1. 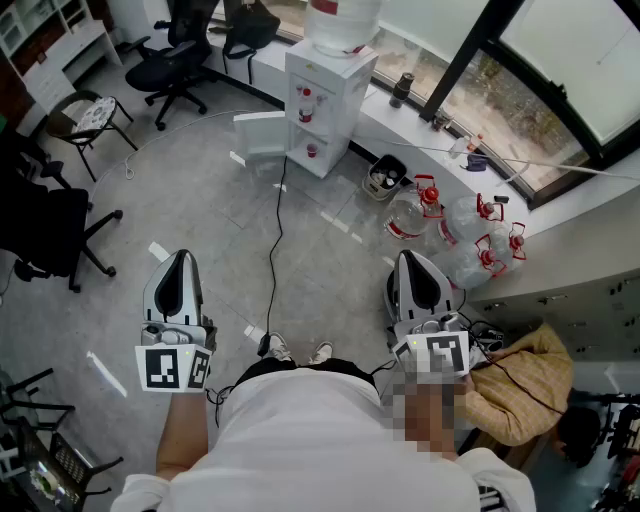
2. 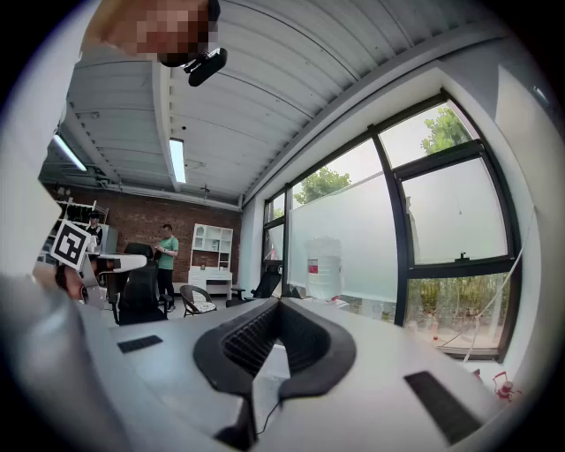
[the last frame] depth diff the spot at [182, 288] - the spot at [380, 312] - 0.55 meters
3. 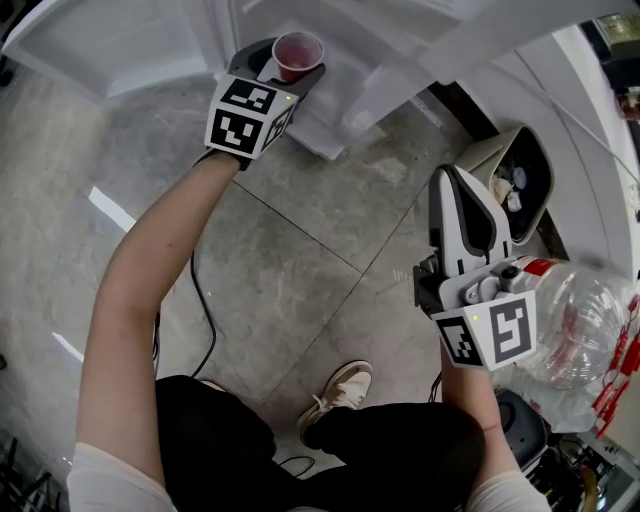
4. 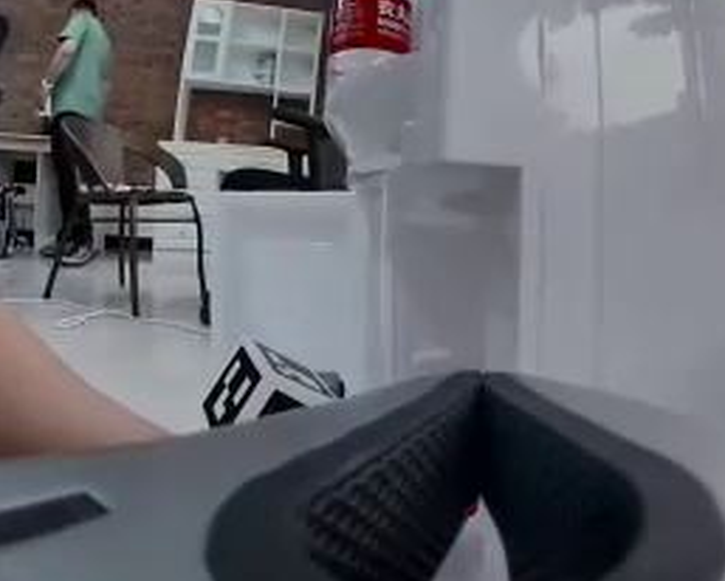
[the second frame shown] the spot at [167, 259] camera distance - 2.03 meters
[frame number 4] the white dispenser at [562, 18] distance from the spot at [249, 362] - 0.30 meters
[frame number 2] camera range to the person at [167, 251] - 1.99 meters
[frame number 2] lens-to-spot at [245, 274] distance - 3.03 meters
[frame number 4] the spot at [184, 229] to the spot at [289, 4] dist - 1.98 meters
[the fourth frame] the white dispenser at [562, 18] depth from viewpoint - 0.16 meters
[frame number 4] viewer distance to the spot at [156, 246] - 2.83 meters
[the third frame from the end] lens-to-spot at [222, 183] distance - 3.03 meters
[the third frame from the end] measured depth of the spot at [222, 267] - 3.34 meters
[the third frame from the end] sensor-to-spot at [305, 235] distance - 2.01 meters
